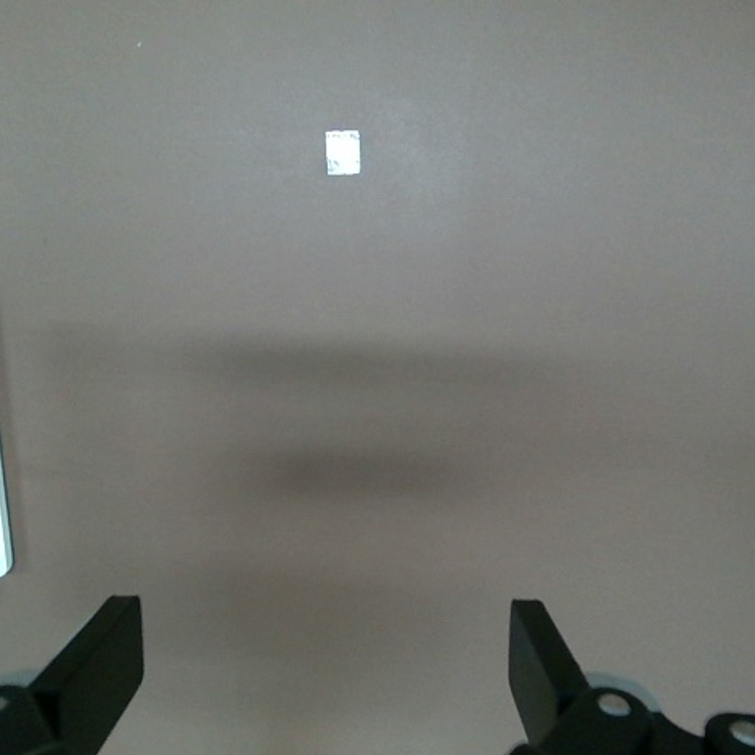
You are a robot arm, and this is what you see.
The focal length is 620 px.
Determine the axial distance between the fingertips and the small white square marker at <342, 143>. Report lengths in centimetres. 30.5 cm.
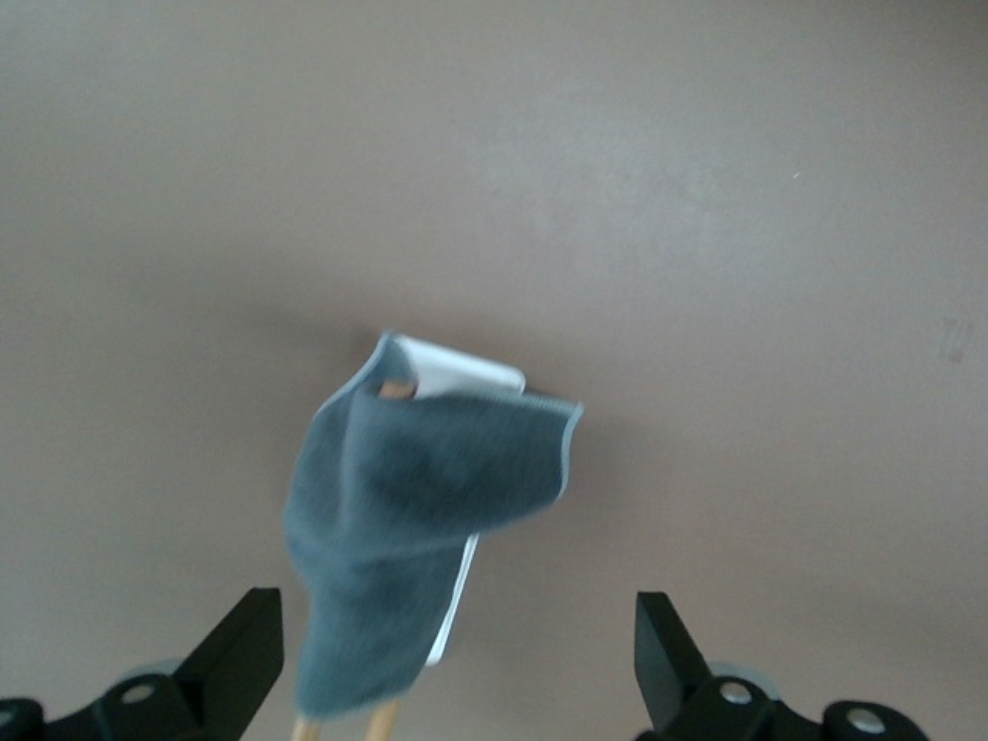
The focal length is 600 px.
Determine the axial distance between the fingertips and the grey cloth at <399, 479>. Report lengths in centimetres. 13.0 cm.
